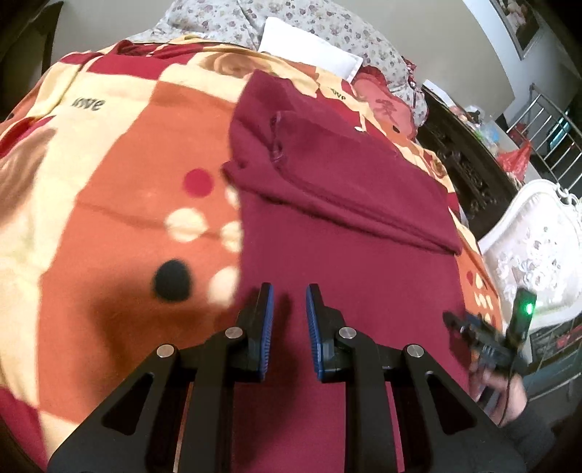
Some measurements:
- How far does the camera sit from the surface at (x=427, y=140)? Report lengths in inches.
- 43 inches.
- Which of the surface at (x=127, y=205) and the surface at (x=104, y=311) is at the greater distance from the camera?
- The surface at (x=127, y=205).
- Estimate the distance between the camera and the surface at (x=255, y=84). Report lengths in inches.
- 8 inches.
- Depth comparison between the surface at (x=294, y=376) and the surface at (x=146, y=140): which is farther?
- The surface at (x=146, y=140).
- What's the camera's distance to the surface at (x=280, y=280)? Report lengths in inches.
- 6 inches.
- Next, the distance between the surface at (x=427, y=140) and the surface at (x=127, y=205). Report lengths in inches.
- 59 inches.
